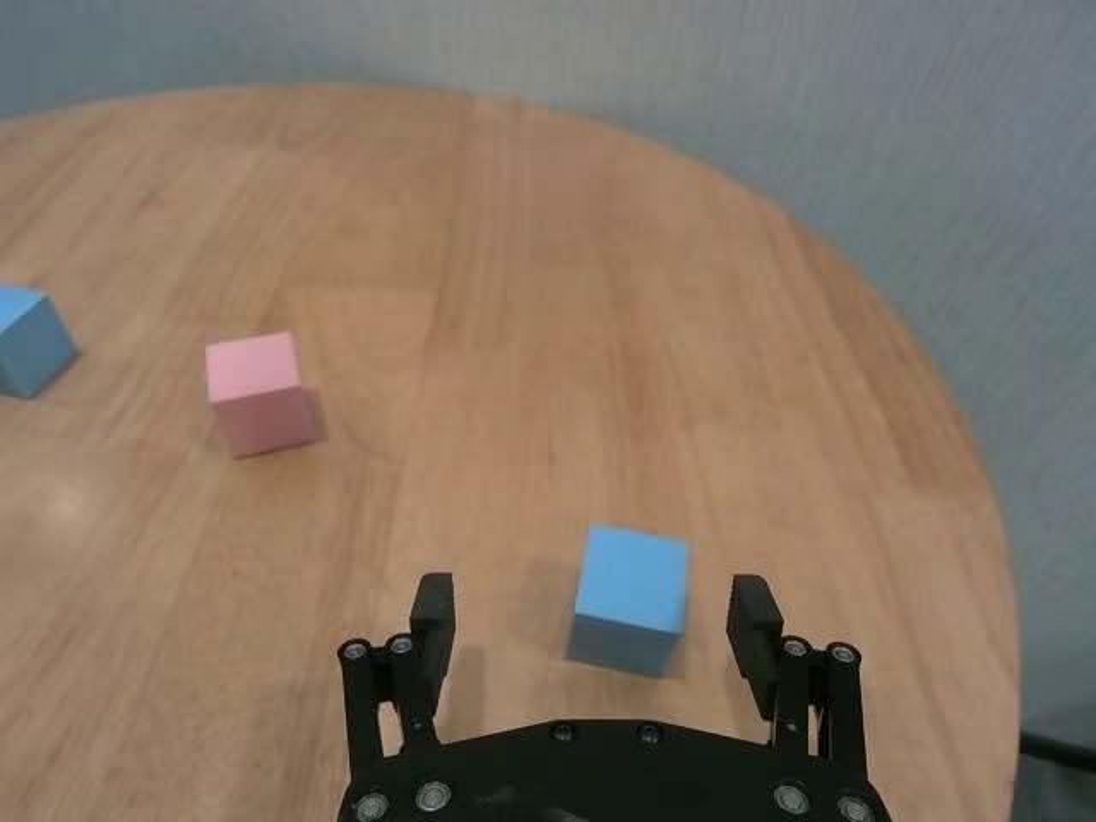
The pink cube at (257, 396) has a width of 30mm.
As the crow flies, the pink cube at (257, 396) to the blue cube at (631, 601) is 143mm.
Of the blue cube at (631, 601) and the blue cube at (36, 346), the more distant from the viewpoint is the blue cube at (36, 346).
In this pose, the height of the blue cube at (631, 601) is 31mm.
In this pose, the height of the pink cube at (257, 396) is 31mm.
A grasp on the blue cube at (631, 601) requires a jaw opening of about 29mm.
